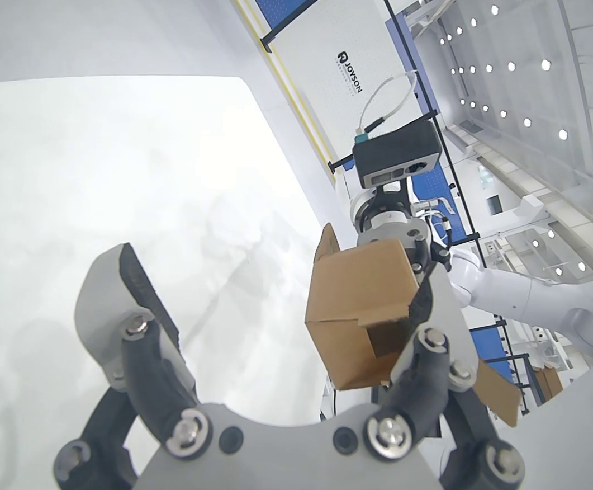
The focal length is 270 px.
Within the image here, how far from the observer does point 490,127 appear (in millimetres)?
5763

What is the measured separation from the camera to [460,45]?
528.2 centimetres

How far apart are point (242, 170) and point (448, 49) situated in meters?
7.029

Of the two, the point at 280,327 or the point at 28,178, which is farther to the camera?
the point at 280,327

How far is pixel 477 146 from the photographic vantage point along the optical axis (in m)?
5.557

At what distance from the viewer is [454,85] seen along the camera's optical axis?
5.665 meters

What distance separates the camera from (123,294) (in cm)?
8.1

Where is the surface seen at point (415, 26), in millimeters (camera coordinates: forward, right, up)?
(5081, 2317, 4256)

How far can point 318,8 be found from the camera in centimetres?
241.1

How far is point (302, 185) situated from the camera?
2313 millimetres

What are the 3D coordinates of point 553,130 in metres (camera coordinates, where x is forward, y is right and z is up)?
(4.414, 4.433, 1.990)

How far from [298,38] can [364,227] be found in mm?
3020

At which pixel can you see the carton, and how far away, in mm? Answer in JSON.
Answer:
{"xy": [362, 309], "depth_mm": 174}

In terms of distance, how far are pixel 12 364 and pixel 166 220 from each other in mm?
196

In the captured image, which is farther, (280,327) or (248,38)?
(248,38)

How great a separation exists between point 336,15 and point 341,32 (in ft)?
0.466

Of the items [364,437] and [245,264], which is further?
[245,264]

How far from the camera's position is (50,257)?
0.674ft
